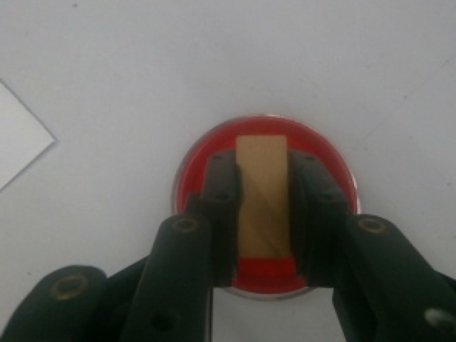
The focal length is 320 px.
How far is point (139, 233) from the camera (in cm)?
14.3
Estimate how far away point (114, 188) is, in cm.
14.9
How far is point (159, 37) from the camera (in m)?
0.173
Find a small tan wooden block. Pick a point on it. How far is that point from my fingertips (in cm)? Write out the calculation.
Where the fingertips would meet: at (260, 185), depth: about 11.2 cm
Small tan wooden block: at (260, 149), depth: about 9.9 cm
Ahead = object depth - fingertip depth = 9.9 - 11.2 = -1.3 cm
Right of the fingertips: about -0.1 cm
Down from the fingertips: about -1.2 cm
Distance = sqrt(ahead^2 + right^2 + down^2) = sqrt((-1.3)^2 + (-0.1)^2 + (-1.2)^2) = 1.8 cm
